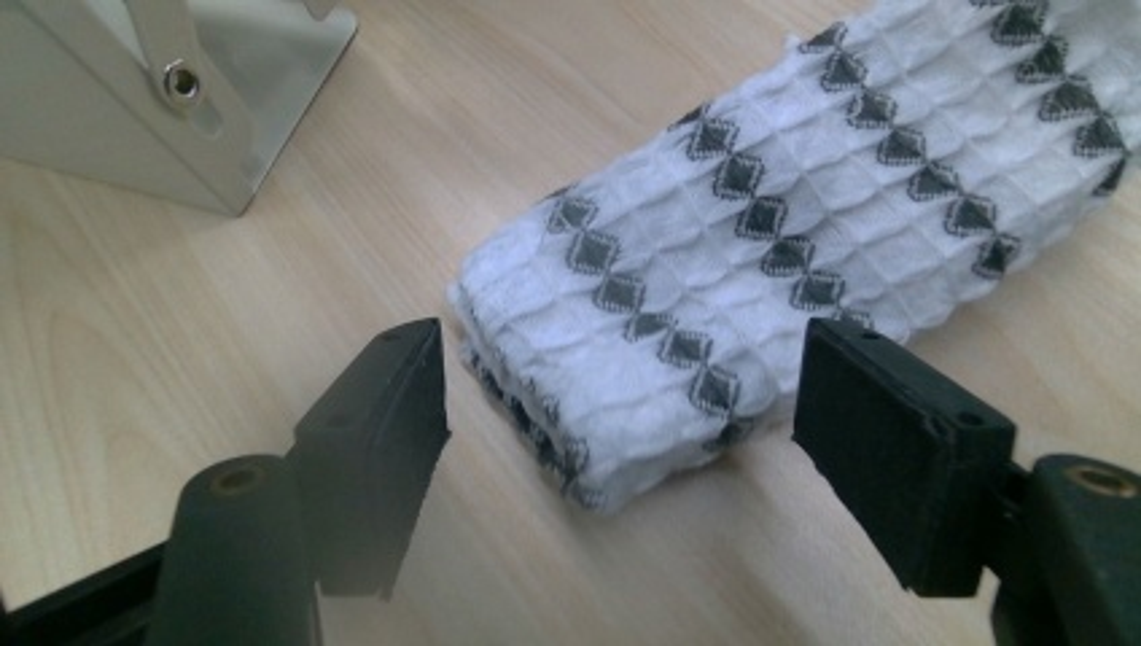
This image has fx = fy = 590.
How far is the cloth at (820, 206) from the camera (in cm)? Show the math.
True size ≈ 6.7 cm
Opposite edges: (742, 83), (903, 338)
Size in the image = √((903 − 742)² + (338 − 83)²) = 302 px
Depth = focal length × true size ÷ size in the image = 590 × 6.7 ÷ 302 = 13.1 cm
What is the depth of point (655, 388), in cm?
11.1
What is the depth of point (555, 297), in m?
0.123
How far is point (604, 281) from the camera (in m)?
0.126
